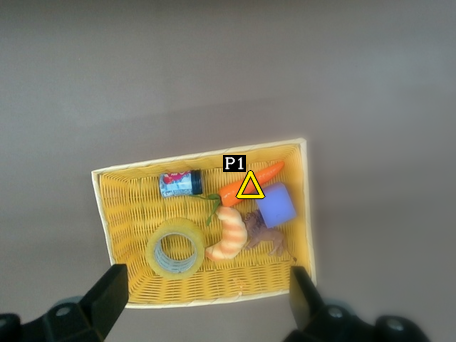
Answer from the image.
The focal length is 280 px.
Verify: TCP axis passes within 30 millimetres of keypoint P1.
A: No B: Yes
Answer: A
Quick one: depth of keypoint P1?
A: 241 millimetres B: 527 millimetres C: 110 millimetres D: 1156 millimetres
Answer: B
